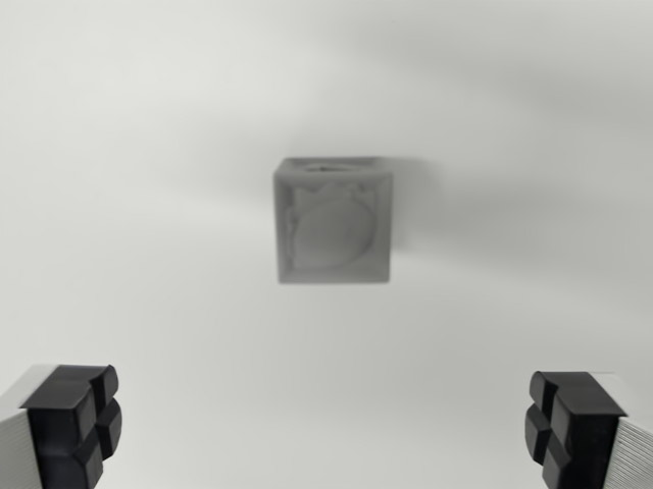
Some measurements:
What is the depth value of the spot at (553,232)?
288 mm from the camera.
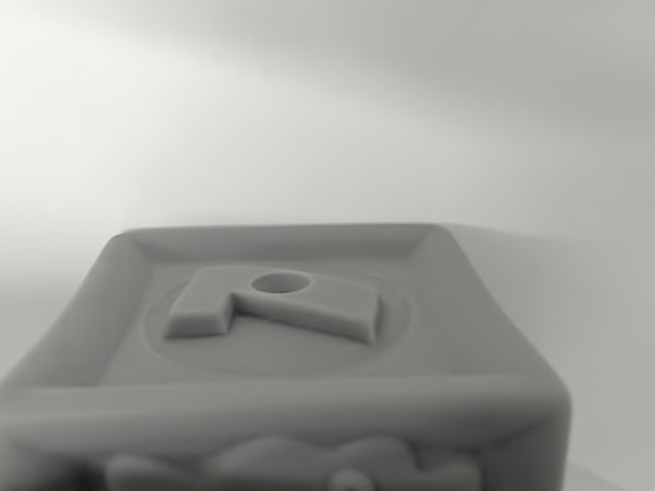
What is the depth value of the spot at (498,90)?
105 mm from the camera.
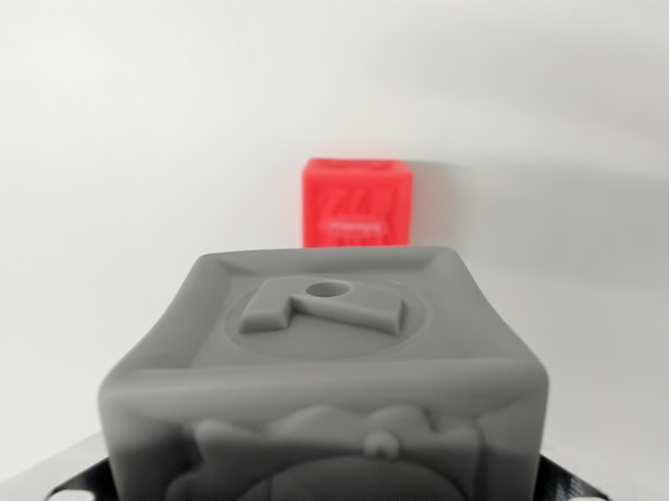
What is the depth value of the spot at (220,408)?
68 mm from the camera.
